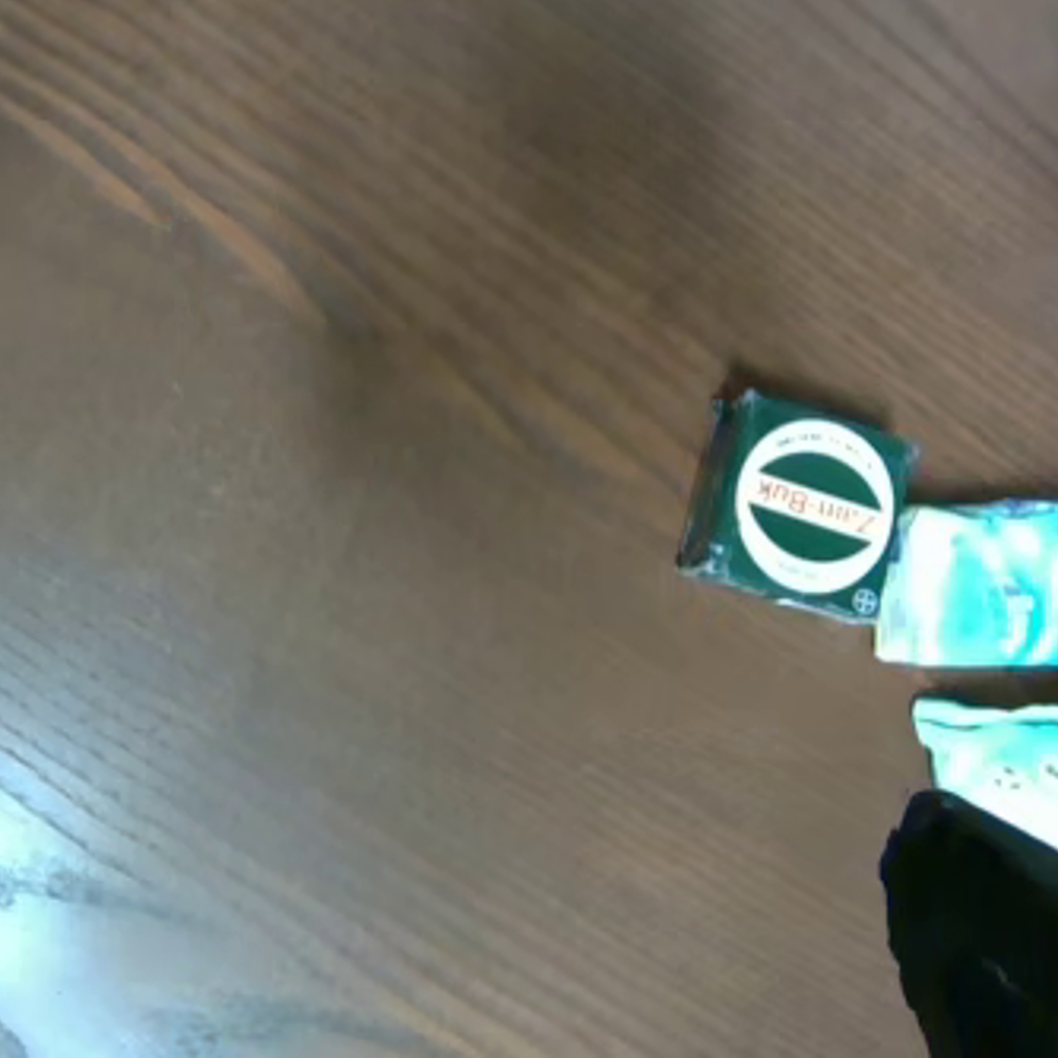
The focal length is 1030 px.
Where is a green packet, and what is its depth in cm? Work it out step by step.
Position in the image: (799, 489)
Edge pixels: (698, 481), (892, 530)
Span in the image = sqrt((892 - 698)^2 + (530 - 481)^2) = 200 px
Physical span ≈ 6.4 cm
Distance from the camera = focal length * physical span / span in the image = 1030 * 6.4 / 200 = 33.0 cm
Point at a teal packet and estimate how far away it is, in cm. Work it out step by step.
Position in the image: (996, 600)
Edge pixels: (996, 505), (996, 666)
Span in the image = 666 - 505 = 161 px
Physical span ≈ 5.3 cm
Distance from the camera = focal length * physical span / span in the image = 1030 * 5.3 / 161 = 33.9 cm
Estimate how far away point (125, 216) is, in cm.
33.1
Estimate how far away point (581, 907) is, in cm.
33.5
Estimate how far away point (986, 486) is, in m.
0.370
